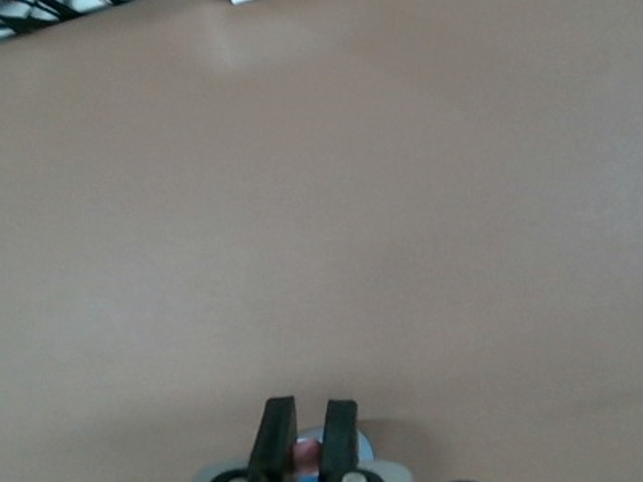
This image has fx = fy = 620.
Input: The surface at (635,29) — depth? I need it in millimeters. Tell me briefly.
Output: The camera is 519 mm from the surface at (635,29).
Input: I'd like the distance from the camera to the surface at (289,377). I need it in millimeters. Tell me briefly.
Output: The camera is 592 mm from the surface at (289,377).
Input: What depth would a depth sensor at the camera report for the surface at (552,409)? I need it in millimeters. Tell me briefly.
Output: Roughly 522 mm.
